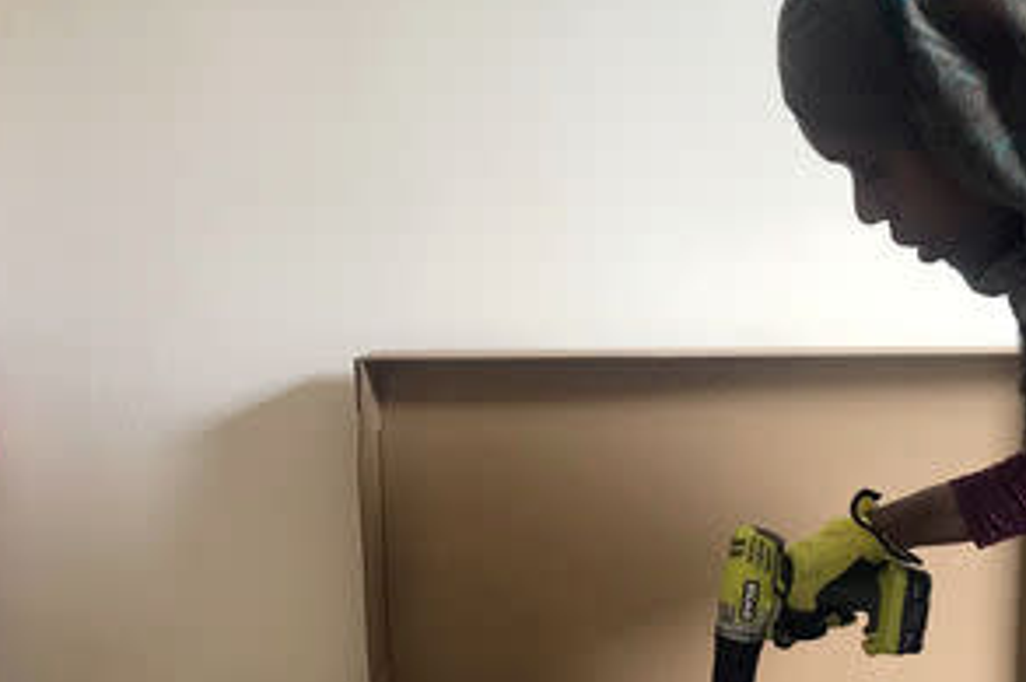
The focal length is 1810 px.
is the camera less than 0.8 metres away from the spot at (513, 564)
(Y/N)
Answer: N
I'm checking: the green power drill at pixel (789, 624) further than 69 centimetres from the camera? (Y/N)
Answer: Y
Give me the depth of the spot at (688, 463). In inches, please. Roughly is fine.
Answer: 71 inches
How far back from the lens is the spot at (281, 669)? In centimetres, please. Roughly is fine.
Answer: 190 centimetres
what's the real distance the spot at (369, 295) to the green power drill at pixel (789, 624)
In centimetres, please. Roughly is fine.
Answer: 55 centimetres
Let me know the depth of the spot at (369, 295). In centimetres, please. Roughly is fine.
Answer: 182 centimetres
